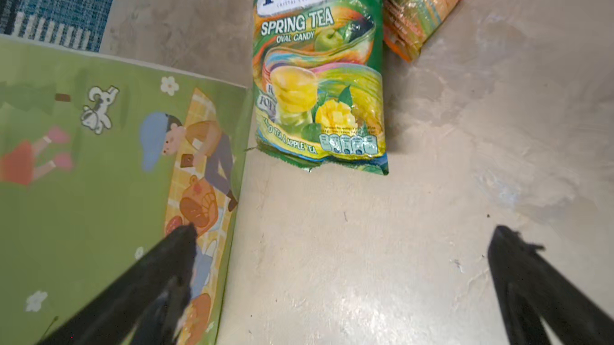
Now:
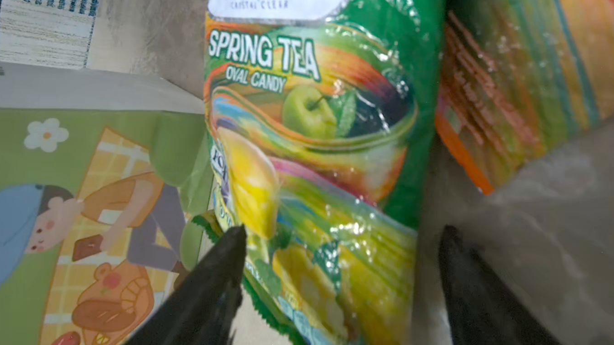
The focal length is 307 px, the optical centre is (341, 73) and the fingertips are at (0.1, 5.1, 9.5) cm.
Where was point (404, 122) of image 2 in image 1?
[372, 30]
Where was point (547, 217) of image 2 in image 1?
[432, 66]
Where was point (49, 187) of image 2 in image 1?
[171, 116]
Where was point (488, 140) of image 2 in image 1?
[406, 42]
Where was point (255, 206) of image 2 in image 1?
[303, 95]
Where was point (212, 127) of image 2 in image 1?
[263, 77]
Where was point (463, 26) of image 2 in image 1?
out of view
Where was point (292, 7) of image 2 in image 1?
out of view
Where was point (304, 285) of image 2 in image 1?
[334, 116]
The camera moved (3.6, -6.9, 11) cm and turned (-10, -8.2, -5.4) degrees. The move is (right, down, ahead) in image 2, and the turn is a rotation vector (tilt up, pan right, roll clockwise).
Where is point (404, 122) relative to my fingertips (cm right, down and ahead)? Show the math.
Same point in image 1: (372, 30)
Lens distortion: small
With the camera's turn undone = (372, 30) rotated by (10, 8.2, 5.4) degrees = (427, -23)
Disparity in y = -23 - 122 = -145 px
Pixels from centre = -23 - 73 = -96 px
Depth = (focal length · move down - pixels from centre · move ahead) / disparity = (307 · (-6.9) - (-96) · 11) / (-145) = (-2118.3 - (-1056)) / (-145) = -1062.3 / (-145) = 7.3 cm
Right of the camera = (x - centre x) · depth / focal length = (404 - 341) · 7.3 / 307 = 1.5 cm
Down from the camera = (y - centre y) · depth / focal length = (122 - 73) · 7.3 / 307 = 1.2 cm
Offset = (right, down, depth) - fingertips = (1.5, 1.2, 7.3) - (0.1, 5.1, 9.5) = (1.4, -3.9, -2.2) cm
If I closed now, would that point be between the fingertips? no
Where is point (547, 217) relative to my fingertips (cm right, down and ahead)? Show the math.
Same point in image 1: (432, 66)
Lens distortion: small
With the camera's turn undone = (432, 66) rotated by (10, 8.2, 5.4) degrees = (487, 21)
Disparity in y = 21 - 217 = -196 px
Pixels from centre = 21 - 73 = -52 px
Depth = (focal length · move down - pixels from centre · move ahead) / disparity = (307 · (-6.9) - (-52) · 11) / (-196) = (-2118.3 - (-572)) / (-196) = -1546.3 / (-196) = 7.9 cm
Right of the camera ≈ 5.3 cm
Down from the camera ≈ 3.5 cm
Offset = (right, down, depth) - fingertips = (5.3, 3.5, 7.9) - (0.1, 5.1, 9.5) = (5.2, -1.6, -1.6) cm
If I closed now, would that point be between the fingertips? no
